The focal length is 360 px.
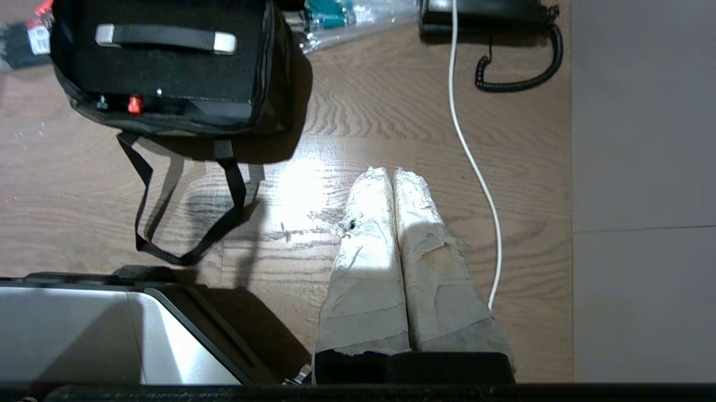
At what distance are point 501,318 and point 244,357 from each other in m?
0.421

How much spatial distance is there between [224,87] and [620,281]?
613 millimetres

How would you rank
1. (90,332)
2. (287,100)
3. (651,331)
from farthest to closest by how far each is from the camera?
(287,100) > (651,331) > (90,332)

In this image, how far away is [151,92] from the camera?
0.491m

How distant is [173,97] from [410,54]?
1.320 ft

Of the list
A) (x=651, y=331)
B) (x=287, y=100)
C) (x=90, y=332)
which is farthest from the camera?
(x=287, y=100)

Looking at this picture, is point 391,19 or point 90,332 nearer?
point 90,332

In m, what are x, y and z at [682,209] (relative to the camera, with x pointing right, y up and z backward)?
(0.374, -0.007, -0.410)

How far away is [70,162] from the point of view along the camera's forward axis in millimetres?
631

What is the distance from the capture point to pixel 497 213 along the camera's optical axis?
61.9cm

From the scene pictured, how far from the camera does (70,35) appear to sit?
0.493 metres

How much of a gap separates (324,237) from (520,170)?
1.185 ft

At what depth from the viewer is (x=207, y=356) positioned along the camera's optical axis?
0.358m

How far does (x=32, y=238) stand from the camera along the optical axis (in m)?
0.618

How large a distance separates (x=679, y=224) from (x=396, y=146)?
39.7 centimetres

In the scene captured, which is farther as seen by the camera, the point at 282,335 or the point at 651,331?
the point at 282,335

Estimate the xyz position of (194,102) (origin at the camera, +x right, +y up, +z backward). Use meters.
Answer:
(-0.227, 0.140, -0.492)

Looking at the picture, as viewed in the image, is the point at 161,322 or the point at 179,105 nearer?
the point at 161,322

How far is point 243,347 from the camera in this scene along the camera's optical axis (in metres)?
0.415

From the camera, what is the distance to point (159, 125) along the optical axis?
1.602 ft

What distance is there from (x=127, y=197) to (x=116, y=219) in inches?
1.65

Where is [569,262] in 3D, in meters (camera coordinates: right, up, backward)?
(0.361, -0.101, -0.612)

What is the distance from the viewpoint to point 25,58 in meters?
0.641
